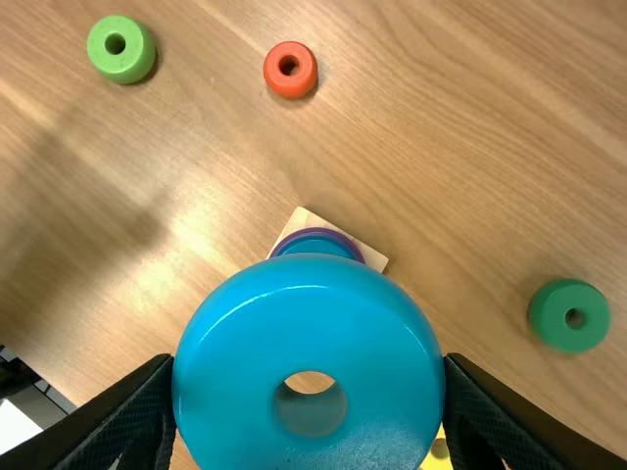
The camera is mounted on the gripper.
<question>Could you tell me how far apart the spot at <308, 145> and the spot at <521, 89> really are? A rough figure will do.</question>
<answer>182 millimetres</answer>
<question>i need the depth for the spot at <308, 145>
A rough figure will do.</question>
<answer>320 millimetres</answer>
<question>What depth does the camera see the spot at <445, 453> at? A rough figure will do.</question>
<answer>298 millimetres</answer>
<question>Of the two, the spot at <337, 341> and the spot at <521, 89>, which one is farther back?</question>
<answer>the spot at <521, 89></answer>
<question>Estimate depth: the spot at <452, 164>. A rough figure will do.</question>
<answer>314 millimetres</answer>
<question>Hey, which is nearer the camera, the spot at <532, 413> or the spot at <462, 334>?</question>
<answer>the spot at <532, 413></answer>
